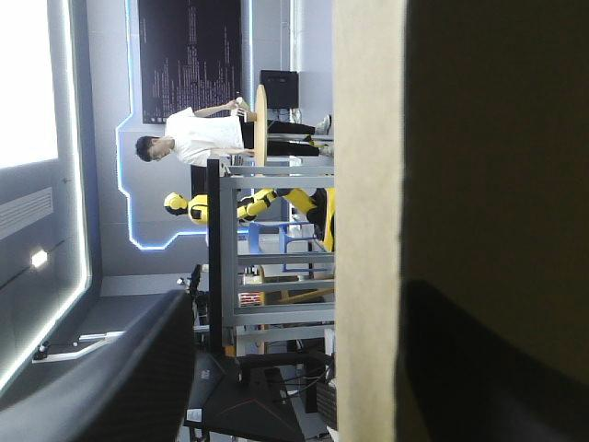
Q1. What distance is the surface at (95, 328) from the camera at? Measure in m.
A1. Around 5.06 m

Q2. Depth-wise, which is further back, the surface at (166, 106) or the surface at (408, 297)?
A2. The surface at (166, 106)

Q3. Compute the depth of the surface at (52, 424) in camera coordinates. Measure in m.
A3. Around 0.06 m

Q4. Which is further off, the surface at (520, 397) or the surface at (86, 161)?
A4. The surface at (86, 161)

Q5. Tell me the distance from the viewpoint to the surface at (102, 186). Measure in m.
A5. Around 5.33 m

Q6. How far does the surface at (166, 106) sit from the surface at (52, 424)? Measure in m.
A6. Around 5.19 m

